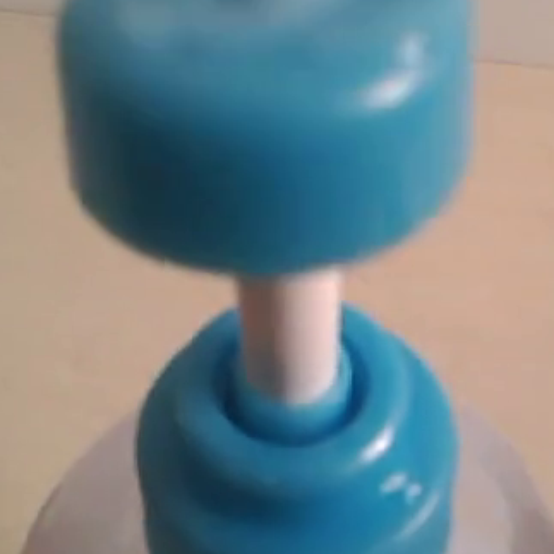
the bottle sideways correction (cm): 0.2 left
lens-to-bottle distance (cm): 8.7
